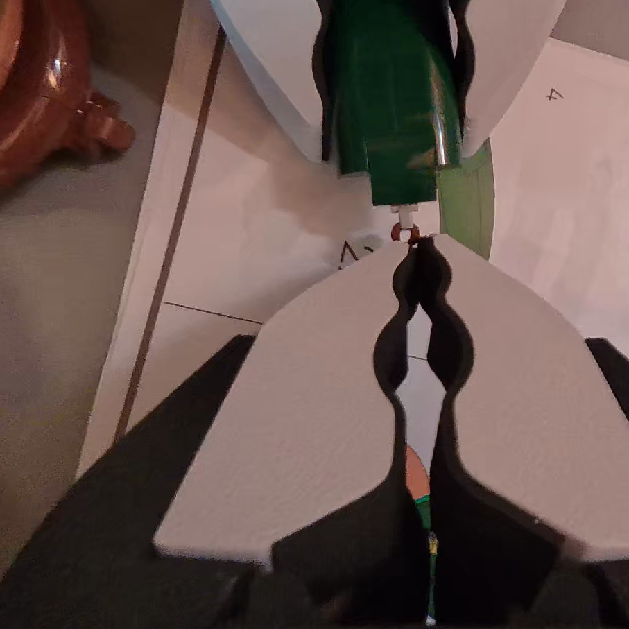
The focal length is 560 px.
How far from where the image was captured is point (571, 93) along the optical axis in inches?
6.15

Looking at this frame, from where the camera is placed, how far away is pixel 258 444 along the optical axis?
8.0 cm

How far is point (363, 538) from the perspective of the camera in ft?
0.234

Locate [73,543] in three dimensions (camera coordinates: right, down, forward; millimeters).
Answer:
(-26, 26, 72)

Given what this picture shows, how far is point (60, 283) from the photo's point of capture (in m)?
0.167

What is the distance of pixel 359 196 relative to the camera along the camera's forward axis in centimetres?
16.1

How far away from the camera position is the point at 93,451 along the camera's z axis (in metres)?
0.169

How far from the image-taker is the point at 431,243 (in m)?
0.118

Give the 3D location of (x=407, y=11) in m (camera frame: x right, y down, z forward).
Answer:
(0.023, -0.073, 0.129)

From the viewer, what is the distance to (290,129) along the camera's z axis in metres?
0.149

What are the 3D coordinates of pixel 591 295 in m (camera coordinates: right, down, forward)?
(0.086, -0.006, 0.159)

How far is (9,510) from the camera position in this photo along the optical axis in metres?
0.171
